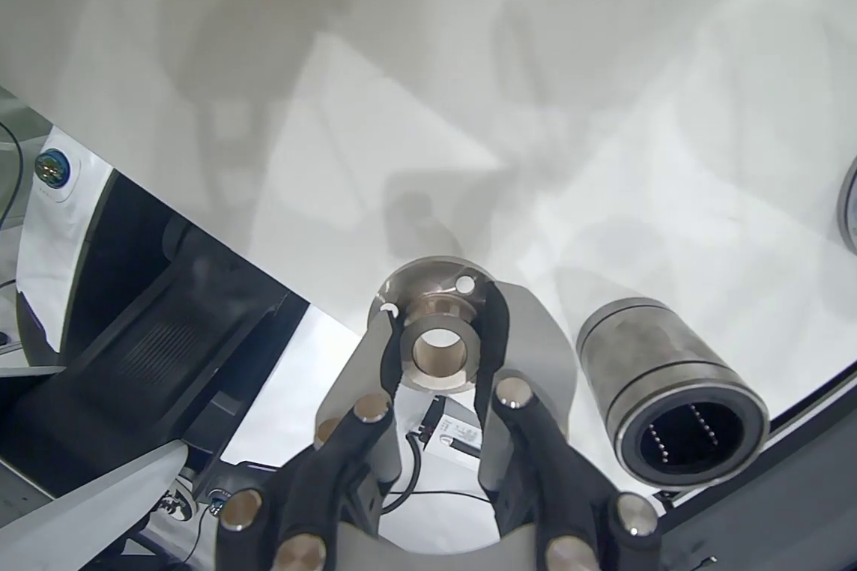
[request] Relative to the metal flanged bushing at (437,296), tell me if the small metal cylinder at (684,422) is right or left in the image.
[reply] right
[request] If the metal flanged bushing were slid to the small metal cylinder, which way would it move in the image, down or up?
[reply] down
